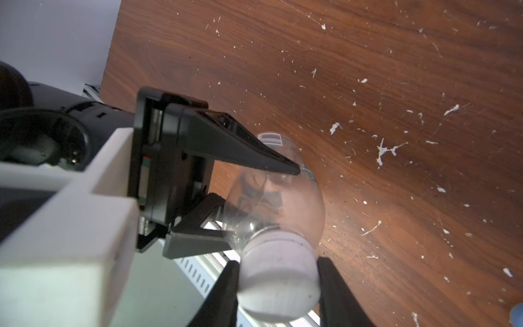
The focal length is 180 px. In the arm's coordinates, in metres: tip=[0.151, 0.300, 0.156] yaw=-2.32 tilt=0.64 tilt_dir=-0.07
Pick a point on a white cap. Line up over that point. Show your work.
White cap: pixel (278, 278)
Going straight down, the gripper lands at: (271, 269)
Gap right in the image ≈ 0.011 m
Gap up in the image ≈ 0.006 m, after correcting for the viewing angle (in raw pixels, the point is below the landing spot)
Image right, in the arm's axes = (cos(yaw), sin(yaw)) = (cos(-2.32), sin(-2.32)) = (-0.681, -0.732)
Image up, in the arm's axes = (-sin(yaw), cos(yaw)) = (0.732, -0.681)
Move = gap right · image right + gap up · image up = 0.011 · (-0.681, -0.732) + 0.006 · (0.732, -0.681) = (-0.003, -0.012) m
Goal = tip + move = (0.151, 0.300) + (-0.003, -0.012) = (0.148, 0.288) m
Length of the move = √((-0.003)² + (-0.012)²) = 0.012 m
Lined up before the move (within 0.02 m)? 0.012 < 0.02, so yes
